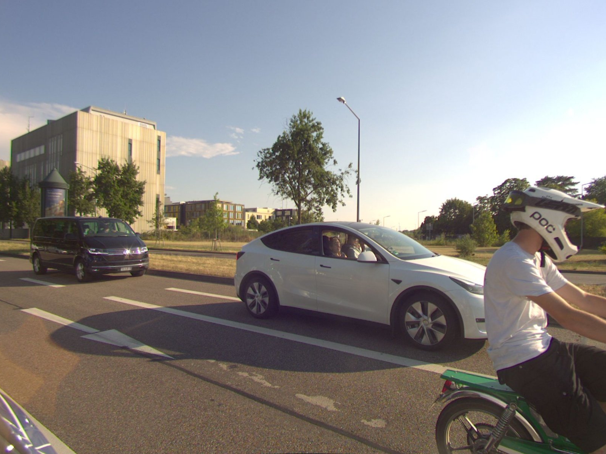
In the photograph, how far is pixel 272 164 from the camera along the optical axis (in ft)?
90.6

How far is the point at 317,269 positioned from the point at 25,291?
8424mm

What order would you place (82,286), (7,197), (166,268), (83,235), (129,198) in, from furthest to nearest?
(7,197)
(129,198)
(166,268)
(83,235)
(82,286)

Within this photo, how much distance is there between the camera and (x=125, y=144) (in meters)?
78.3

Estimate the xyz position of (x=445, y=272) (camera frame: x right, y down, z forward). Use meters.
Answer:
(1.73, 0.53, 4.55)

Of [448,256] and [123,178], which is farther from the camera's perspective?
[123,178]

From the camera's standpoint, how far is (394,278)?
15.4 feet

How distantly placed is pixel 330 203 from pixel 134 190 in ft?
109

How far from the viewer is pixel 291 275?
5898 millimetres

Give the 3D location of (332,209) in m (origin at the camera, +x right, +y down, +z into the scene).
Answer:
(2.17, -1.23, 27.34)

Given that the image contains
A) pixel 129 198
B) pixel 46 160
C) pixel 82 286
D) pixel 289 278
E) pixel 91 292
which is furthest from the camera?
pixel 46 160

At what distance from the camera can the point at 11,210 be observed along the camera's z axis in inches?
2806

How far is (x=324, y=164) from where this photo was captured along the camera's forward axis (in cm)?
3116

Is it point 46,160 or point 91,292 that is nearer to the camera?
point 91,292

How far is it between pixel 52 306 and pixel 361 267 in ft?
21.1

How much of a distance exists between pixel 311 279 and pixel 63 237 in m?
9.19

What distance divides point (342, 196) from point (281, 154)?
18.7 ft

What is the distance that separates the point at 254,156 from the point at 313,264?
23.4 metres

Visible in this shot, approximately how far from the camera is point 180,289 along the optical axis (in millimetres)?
9870

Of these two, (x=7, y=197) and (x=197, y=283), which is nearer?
(x=197, y=283)

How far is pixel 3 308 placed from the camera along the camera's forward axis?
25.1ft

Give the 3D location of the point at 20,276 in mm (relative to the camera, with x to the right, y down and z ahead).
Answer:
(-9672, 1644, 13181)

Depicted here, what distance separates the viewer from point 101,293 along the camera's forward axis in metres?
9.31
